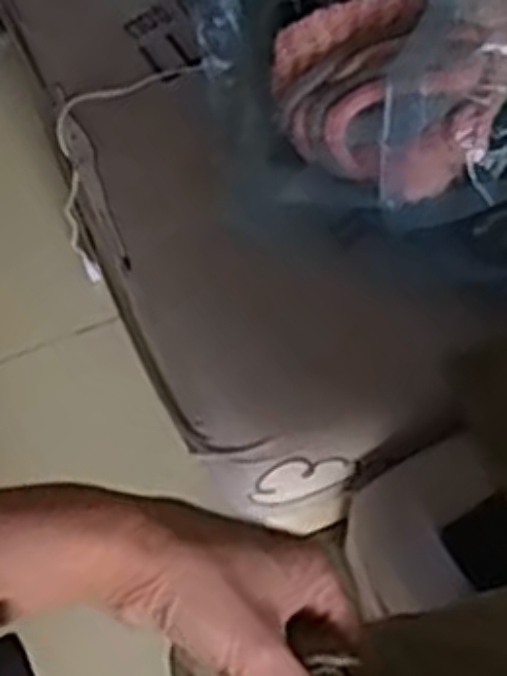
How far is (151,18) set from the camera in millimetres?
1324

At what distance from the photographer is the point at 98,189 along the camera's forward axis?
1296mm

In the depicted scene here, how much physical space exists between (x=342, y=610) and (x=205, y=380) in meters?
0.69

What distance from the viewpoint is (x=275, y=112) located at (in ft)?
3.89

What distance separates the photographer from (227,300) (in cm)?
117.9

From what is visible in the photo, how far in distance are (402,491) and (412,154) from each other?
1.018ft

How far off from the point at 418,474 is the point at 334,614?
63.3 centimetres

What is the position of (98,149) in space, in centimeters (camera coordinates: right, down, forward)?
(-17.0, -20.8, 129.9)

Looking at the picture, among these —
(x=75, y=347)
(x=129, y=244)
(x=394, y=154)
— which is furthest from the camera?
(x=75, y=347)

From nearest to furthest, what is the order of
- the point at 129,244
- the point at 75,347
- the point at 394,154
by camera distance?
the point at 394,154 < the point at 129,244 < the point at 75,347

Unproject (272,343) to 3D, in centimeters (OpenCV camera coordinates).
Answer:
(1.9, 0.5, 116.1)

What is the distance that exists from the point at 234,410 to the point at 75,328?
0.47 m

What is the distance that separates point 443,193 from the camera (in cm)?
106.2

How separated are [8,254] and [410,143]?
69.4 centimetres

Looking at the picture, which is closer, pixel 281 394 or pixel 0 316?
pixel 281 394

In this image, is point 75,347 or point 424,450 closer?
point 424,450

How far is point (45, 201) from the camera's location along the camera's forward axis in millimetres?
1580

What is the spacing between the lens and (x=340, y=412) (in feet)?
3.70

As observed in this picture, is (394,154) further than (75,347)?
No

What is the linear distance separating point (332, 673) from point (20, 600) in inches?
4.73

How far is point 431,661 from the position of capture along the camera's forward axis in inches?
26.31

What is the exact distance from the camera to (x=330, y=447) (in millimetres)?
1093

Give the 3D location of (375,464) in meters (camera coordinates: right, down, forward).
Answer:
(0.115, 0.119, 1.109)
